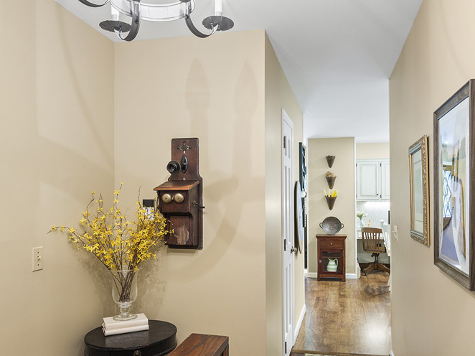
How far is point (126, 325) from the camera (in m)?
2.420
